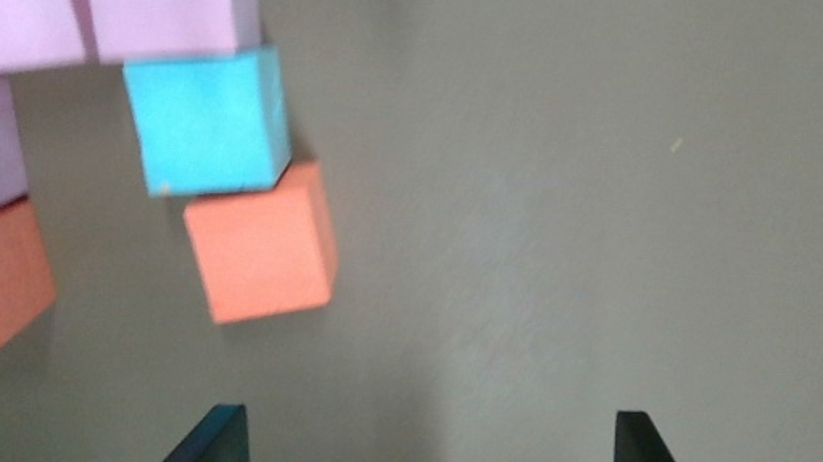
Which appears later when sweeping across the photo from right to left, the orange block @ (264, 243) or the light pink cube @ (21, 13)?
=> the light pink cube
If this photo were flipped top-to-bottom, would the light pink cube @ (21, 13) be to the right or left of the orange block @ (264, 243)?
=> left
